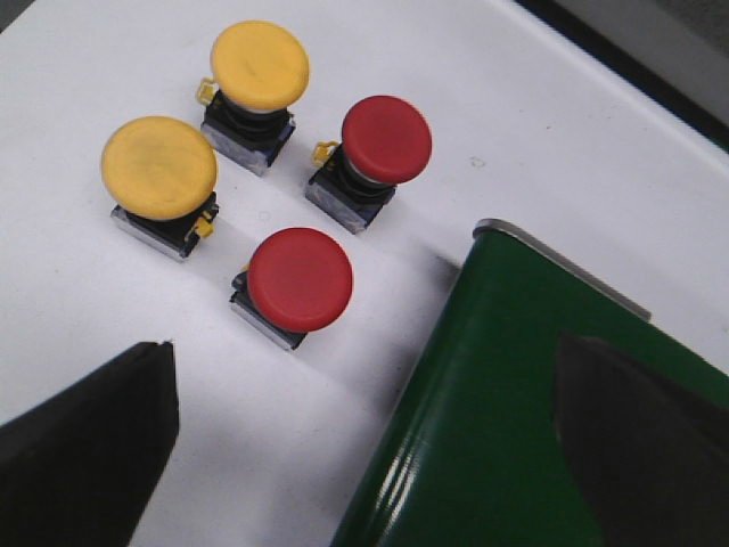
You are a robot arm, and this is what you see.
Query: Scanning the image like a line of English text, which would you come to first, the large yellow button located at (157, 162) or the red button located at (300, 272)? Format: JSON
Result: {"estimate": "the large yellow button"}
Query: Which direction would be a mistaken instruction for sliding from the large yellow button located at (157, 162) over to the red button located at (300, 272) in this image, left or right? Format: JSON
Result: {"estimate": "left"}
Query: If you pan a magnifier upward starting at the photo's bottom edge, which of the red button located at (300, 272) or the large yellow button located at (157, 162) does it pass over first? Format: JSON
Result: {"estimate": "the red button"}
